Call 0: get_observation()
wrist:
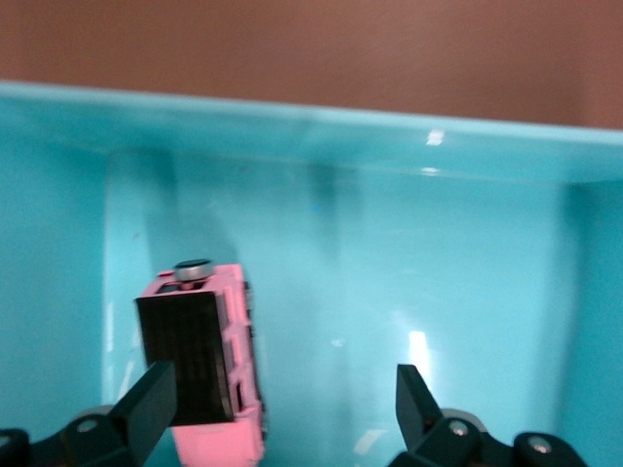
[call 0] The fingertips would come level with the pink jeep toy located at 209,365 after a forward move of 1.9 cm.
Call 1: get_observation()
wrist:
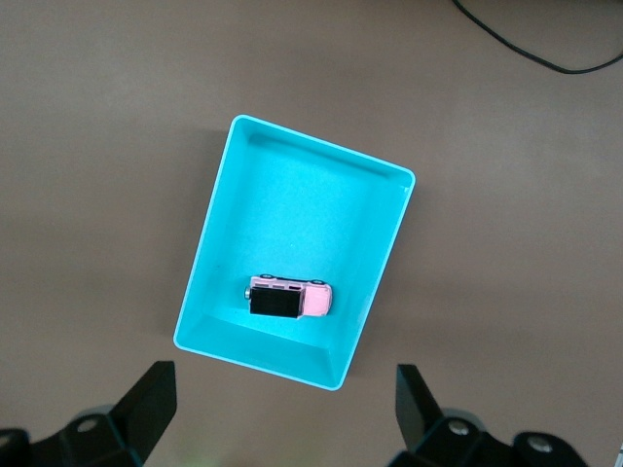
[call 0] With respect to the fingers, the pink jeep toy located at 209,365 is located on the left.
